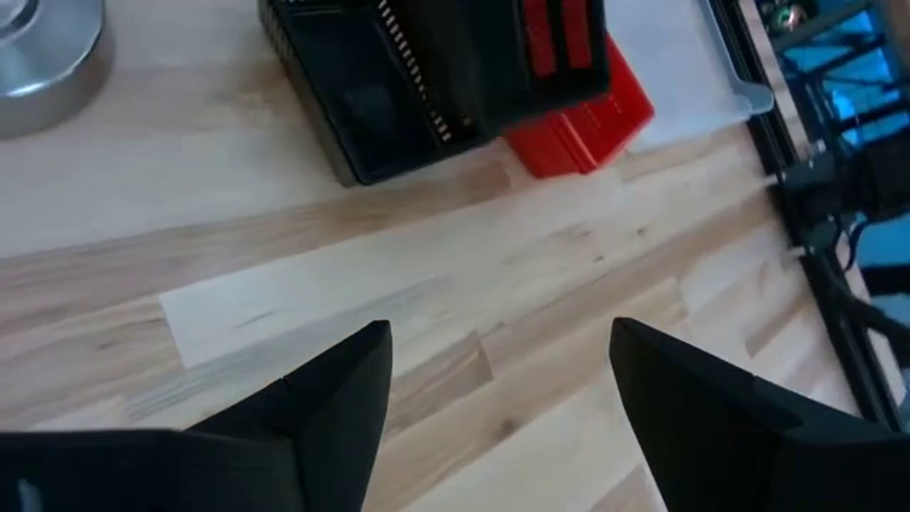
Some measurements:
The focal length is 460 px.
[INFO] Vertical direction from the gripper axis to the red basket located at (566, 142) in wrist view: Up
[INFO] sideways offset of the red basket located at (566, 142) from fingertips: 72mm to the right
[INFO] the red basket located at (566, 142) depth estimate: 357mm
